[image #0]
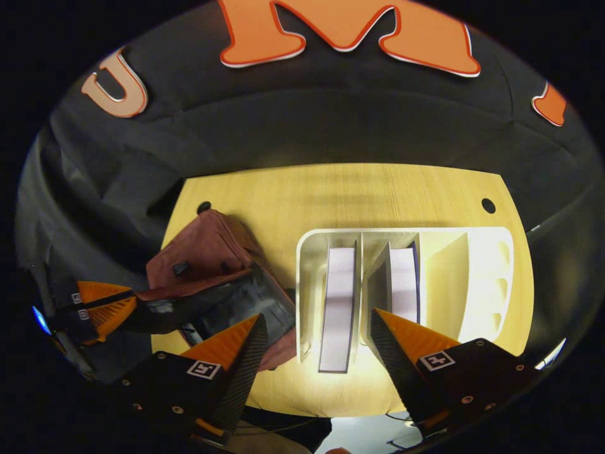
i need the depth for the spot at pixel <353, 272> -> Estimated at 19.1cm.
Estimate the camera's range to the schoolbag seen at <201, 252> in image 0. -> It's roughly 39.7cm from the lens.
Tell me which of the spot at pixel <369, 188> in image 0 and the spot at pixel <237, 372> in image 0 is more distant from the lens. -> The more distant is the spot at pixel <369, 188> in image 0.
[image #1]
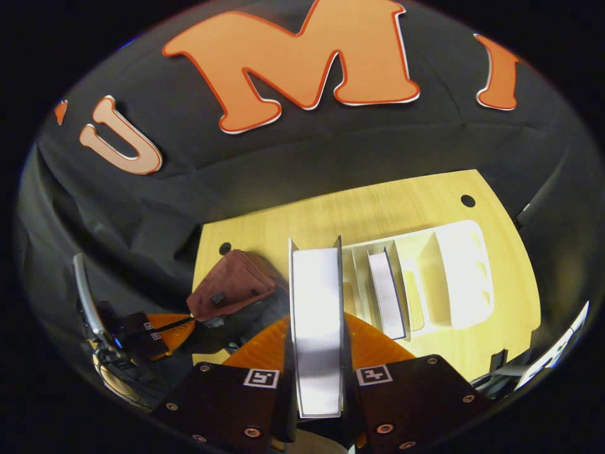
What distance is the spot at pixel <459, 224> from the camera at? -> Close to 31.1cm.
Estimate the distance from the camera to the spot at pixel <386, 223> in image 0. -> The camera is 45.3cm from the spot at pixel <386, 223> in image 0.
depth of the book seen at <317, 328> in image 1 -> It's about 11.0cm away.
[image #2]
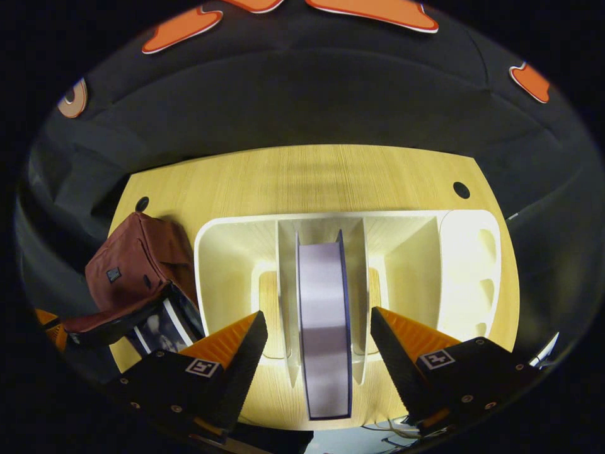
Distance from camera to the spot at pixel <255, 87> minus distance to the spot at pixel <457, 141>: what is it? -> Something like -10.7cm.
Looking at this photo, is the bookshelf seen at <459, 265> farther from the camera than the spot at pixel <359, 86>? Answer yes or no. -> No
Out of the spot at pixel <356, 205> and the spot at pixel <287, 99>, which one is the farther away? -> The spot at pixel <356, 205>, by depth.
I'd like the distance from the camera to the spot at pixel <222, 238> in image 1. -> About 71.1cm.
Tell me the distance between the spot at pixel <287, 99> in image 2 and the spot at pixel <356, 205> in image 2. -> Best guess: 25.3cm.
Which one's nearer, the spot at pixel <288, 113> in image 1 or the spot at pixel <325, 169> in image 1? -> Closer: the spot at pixel <288, 113> in image 1
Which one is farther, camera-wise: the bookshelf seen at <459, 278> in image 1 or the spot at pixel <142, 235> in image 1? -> The spot at pixel <142, 235> in image 1 is further away.
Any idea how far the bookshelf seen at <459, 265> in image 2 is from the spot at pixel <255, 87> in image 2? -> approx 36.7cm
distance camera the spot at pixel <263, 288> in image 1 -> 46.6cm, roughly.
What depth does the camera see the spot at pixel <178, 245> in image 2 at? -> 33.2cm from the camera.
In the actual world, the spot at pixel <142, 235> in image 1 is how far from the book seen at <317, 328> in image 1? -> Somewhere around 67.3cm.
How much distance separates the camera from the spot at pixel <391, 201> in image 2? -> Somewhere near 37.8cm.
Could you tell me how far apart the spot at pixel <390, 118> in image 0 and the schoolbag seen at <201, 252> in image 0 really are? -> Around 49.4cm, point to point.
